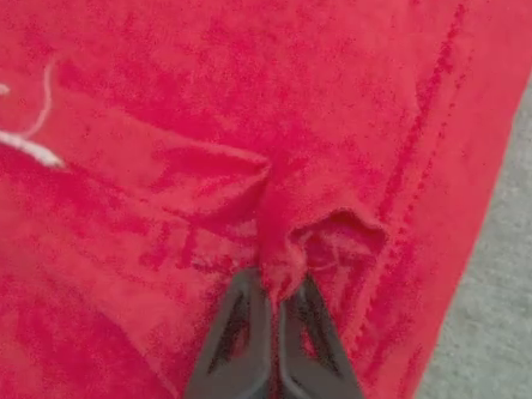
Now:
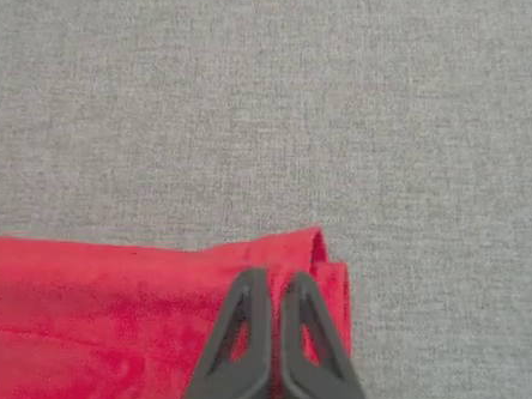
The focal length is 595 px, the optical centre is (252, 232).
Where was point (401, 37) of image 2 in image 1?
out of view
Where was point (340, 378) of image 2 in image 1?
on the gripper
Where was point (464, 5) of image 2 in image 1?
out of view
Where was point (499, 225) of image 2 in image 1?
out of view
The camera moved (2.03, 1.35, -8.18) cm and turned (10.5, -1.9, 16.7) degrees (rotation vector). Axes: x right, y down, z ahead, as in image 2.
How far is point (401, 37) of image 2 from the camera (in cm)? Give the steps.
Same point in image 1: out of view, so can't triangulate
Depth ≈ 22.0 cm
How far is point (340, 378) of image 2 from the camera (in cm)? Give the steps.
Same point in image 1: it moves with the camera, so can't triangulate
Depth ≈ 8.1 cm
